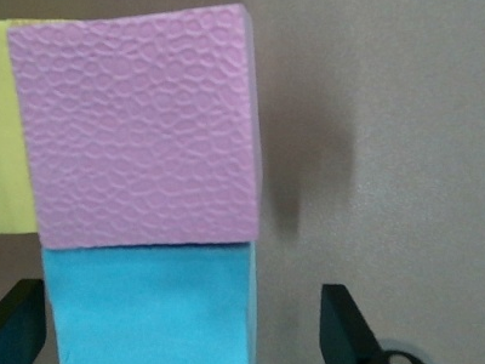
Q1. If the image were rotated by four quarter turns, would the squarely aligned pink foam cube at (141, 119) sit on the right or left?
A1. Left.

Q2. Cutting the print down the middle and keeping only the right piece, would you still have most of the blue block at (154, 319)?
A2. No.

